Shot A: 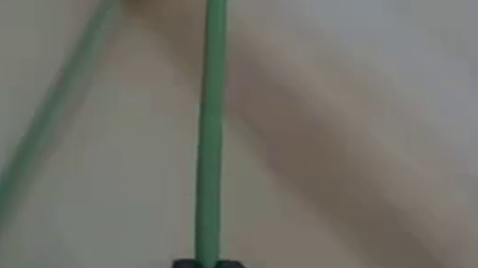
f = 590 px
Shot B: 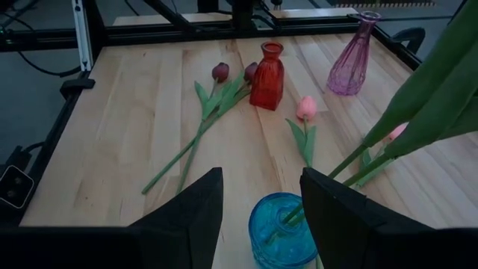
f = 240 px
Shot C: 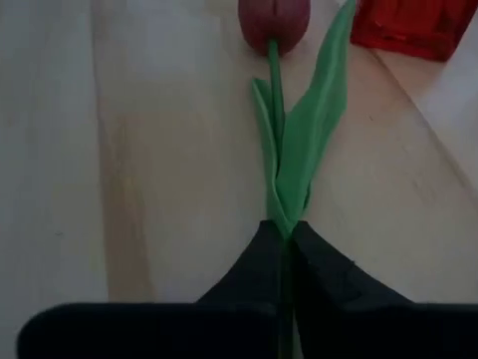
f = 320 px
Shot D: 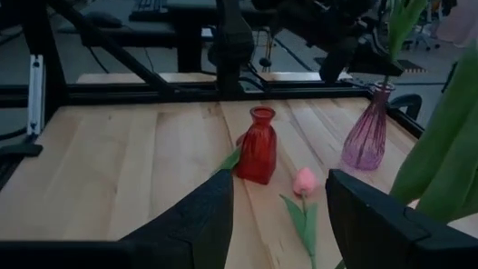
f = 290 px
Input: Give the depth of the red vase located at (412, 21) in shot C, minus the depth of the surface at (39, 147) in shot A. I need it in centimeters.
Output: -3.3
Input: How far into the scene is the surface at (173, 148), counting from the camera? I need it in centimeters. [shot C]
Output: 11.8
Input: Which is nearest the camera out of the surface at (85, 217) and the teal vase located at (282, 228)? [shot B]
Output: teal vase located at (282, 228)
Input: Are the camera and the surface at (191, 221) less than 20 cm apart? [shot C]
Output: yes
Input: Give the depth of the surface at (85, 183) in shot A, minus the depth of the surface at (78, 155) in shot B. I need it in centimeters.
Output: -19.3
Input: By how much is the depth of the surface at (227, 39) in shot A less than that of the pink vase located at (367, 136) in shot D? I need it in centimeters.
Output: 26.2
